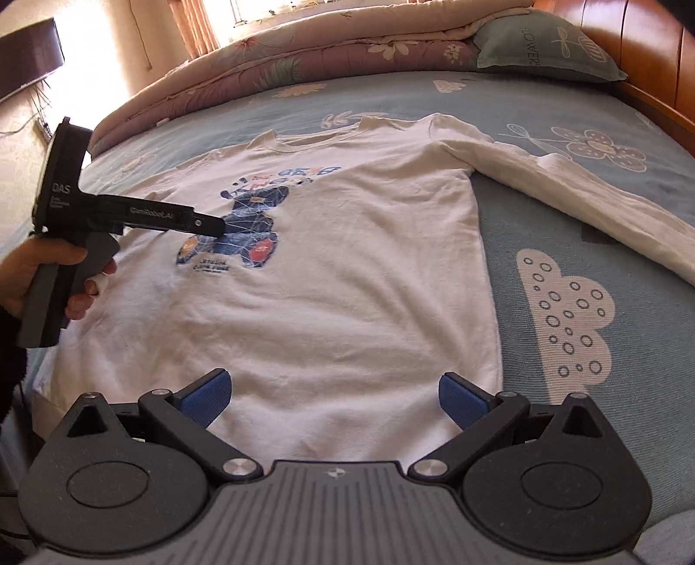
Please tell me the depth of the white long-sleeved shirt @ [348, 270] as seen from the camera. 21.8 cm.
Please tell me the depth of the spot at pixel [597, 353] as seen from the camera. 13.4 cm.
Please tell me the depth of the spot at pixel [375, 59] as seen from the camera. 76.1 cm.
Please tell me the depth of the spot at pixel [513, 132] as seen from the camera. 32.0 cm.
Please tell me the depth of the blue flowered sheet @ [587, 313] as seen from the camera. 15.1 cm.
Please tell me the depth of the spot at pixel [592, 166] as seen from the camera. 23.5 cm.
